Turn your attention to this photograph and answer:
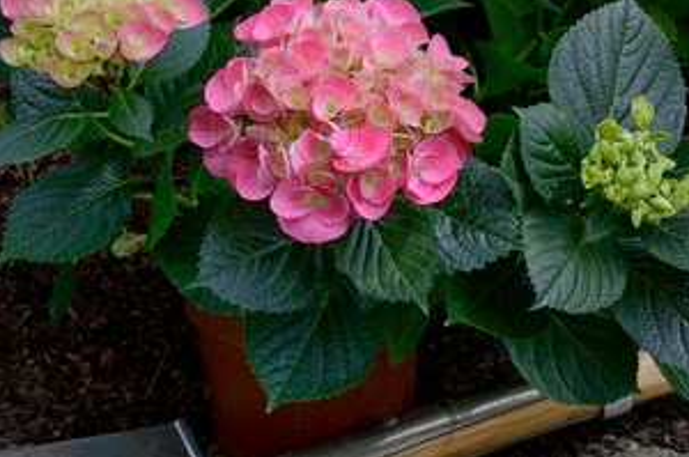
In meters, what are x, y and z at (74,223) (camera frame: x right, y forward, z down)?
(-0.35, 2.42, -0.01)

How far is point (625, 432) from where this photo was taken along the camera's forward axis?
298 cm

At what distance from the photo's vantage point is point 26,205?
8.02ft

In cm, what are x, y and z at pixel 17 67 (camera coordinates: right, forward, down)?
(-41, 236, -20)

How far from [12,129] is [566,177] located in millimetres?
690

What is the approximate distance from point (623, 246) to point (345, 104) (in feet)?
1.82

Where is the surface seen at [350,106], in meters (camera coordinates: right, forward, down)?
(0.01, 2.04, -0.13)

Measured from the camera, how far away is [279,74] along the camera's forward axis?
6.71 feet

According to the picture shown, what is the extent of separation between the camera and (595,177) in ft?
7.37

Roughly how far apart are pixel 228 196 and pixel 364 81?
0.40 m

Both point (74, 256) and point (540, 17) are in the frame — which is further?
point (540, 17)

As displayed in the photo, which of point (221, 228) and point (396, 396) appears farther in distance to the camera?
point (396, 396)

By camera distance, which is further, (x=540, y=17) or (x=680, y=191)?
(x=540, y=17)

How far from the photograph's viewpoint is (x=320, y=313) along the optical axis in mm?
2383

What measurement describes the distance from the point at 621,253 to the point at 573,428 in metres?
0.67

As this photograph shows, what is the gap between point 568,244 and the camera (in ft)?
7.58

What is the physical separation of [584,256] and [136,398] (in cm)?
97

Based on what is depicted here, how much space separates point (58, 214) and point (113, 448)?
53cm

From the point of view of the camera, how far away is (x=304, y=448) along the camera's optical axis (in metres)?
2.80

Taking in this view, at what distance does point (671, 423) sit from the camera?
9.84 ft

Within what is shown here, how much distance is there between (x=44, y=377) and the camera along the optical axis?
3.01 metres
